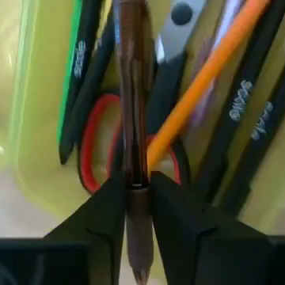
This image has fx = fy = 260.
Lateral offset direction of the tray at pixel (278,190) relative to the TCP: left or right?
Right

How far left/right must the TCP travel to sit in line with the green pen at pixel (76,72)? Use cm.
Left 3.5 cm

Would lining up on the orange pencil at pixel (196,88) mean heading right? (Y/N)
Y

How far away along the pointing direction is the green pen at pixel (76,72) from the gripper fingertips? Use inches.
2.2 in

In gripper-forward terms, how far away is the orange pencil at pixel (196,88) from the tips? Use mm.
24 mm

